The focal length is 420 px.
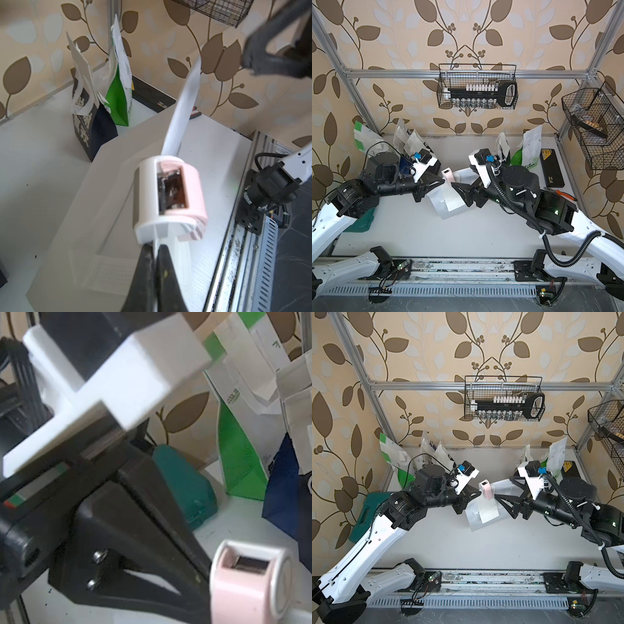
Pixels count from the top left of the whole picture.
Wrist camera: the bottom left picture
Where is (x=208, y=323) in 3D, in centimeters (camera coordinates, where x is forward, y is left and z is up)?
(76.9, -10.2, 25.1)

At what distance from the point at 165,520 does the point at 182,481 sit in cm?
52.7

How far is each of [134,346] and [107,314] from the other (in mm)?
13

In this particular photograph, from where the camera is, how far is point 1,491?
0.19 meters

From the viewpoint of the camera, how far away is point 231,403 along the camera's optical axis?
0.64m

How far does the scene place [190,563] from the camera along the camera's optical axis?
0.672ft

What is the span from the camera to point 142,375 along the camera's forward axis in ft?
0.47

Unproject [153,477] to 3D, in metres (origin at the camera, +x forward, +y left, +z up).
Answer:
(0.217, -0.001, -0.004)

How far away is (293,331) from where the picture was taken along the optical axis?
0.86m

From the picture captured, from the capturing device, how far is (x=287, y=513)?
61.1 cm

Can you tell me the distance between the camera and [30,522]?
0.592ft

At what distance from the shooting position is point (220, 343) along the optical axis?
629 mm

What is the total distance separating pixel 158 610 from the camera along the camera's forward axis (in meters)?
0.21

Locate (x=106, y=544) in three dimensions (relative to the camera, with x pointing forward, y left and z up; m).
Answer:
(0.197, 0.020, -0.032)

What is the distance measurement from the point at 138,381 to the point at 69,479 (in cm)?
7.1
